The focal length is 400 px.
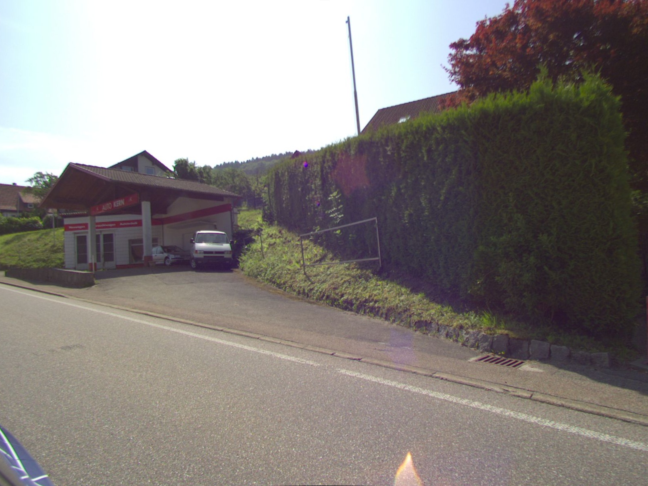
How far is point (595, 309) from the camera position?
210 inches

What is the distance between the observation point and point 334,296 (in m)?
9.99

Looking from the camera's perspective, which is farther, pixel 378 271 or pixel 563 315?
pixel 378 271

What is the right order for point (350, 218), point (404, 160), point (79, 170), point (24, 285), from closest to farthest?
point (404, 160) < point (350, 218) < point (24, 285) < point (79, 170)

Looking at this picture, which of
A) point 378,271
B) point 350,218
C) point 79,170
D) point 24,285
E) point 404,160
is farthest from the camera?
point 79,170

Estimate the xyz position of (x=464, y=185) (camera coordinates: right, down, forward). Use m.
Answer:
(2.26, -0.90, 6.48)

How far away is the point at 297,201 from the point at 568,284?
43.1ft

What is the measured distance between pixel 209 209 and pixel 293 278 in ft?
50.6

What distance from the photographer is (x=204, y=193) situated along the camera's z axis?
23.8m

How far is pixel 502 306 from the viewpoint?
6220 mm

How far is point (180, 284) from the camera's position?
1490 cm

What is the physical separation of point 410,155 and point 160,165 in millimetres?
55941

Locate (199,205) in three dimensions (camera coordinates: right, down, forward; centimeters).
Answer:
(-851, -250, 2777)

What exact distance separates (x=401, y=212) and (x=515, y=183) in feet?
9.22

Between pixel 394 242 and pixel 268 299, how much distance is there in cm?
431

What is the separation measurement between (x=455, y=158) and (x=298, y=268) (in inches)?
322

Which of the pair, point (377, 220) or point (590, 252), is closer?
point (590, 252)

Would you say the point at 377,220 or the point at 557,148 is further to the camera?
the point at 377,220

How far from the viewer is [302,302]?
1093 centimetres

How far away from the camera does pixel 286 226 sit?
2059cm

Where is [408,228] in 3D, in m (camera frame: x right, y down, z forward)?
(1.74, -0.29, 8.27)

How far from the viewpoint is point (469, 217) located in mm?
6394

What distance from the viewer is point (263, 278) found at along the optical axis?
16180mm
